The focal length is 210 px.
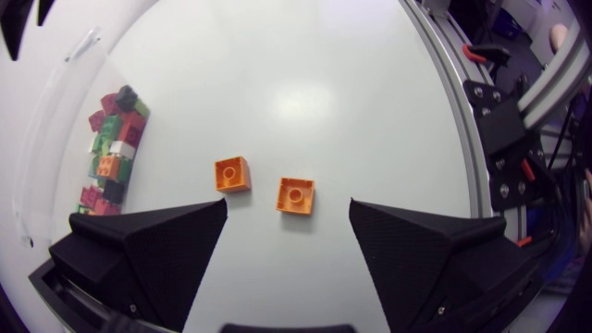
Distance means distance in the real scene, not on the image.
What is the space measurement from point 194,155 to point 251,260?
0.145 meters

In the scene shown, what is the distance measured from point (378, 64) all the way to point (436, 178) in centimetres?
17.1

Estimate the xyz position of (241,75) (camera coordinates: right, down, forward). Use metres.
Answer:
(-0.066, -0.110, 0.287)

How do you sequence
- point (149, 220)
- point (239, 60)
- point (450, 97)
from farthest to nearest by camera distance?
point (239, 60), point (450, 97), point (149, 220)

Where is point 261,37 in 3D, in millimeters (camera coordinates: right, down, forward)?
(-44, -191, 316)

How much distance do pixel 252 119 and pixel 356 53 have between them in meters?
0.177

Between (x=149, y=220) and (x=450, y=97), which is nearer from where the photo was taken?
(x=149, y=220)

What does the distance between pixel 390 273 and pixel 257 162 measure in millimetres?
186

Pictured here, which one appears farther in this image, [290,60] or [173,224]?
[290,60]

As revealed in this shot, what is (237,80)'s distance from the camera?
28.4 centimetres

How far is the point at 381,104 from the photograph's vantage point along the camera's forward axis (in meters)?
0.233

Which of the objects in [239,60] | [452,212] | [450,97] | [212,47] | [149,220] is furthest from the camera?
[212,47]

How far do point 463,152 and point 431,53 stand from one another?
0.166 meters

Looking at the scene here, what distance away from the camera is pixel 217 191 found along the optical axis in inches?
8.14

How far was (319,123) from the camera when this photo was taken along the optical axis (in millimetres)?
236

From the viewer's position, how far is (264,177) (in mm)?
223

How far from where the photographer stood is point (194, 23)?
39.1cm

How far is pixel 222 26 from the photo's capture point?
357 mm

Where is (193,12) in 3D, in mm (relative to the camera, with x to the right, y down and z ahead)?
(-245, -362, 422)

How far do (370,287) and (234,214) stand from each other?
161 millimetres

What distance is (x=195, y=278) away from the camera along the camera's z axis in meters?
0.068

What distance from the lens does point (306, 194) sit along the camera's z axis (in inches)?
7.93

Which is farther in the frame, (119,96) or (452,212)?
(119,96)
